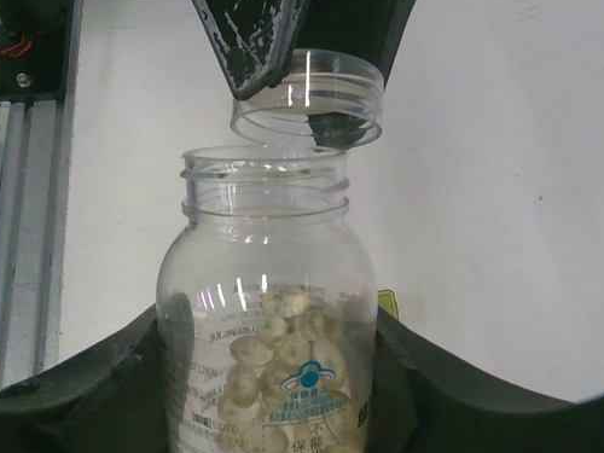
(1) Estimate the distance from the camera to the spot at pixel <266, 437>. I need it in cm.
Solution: Around 9.1 centimetres.
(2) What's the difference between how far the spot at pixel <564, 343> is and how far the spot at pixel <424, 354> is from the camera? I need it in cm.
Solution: Around 27.1 centimetres.
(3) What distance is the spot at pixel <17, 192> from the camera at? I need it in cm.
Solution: Around 39.8 centimetres.
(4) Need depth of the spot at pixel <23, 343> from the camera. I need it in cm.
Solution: Around 34.3 centimetres.
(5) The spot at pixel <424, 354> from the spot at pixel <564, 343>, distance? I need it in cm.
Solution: Around 33.0 centimetres.
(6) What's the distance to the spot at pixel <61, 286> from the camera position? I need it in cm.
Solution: Around 36.3 centimetres.
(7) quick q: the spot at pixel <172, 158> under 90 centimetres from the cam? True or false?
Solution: True.
